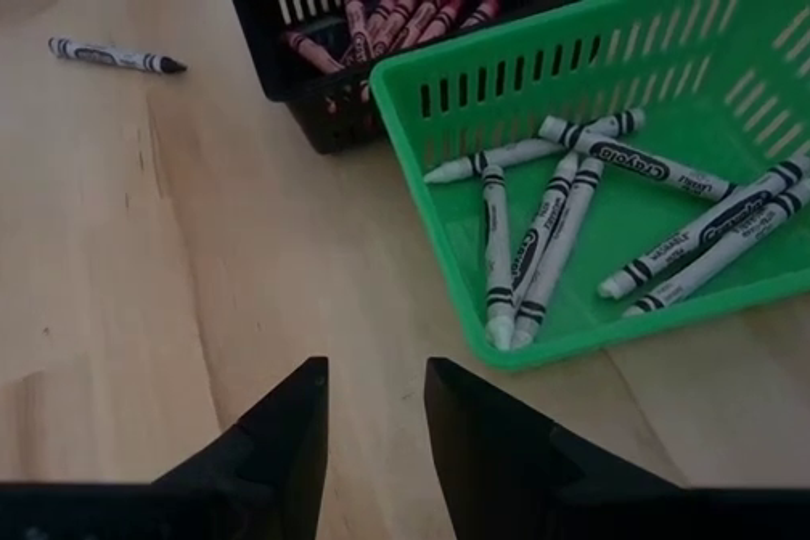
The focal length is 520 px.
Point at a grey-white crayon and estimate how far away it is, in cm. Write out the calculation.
Location: (561, 130)
Edges: (543, 125), (728, 194)
Apparent size = √((728 - 543)² + (194 - 125)²) = 197 px
True size ≈ 7.0 cm
Distance from the camera = focal length × true size / apparent size = 520 × 7.0 / 197 = 18.5 cm
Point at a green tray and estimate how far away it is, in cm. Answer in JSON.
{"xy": [728, 65], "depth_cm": 19.9}
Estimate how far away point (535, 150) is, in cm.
21.0
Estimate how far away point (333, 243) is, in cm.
21.7
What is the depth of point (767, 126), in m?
0.191
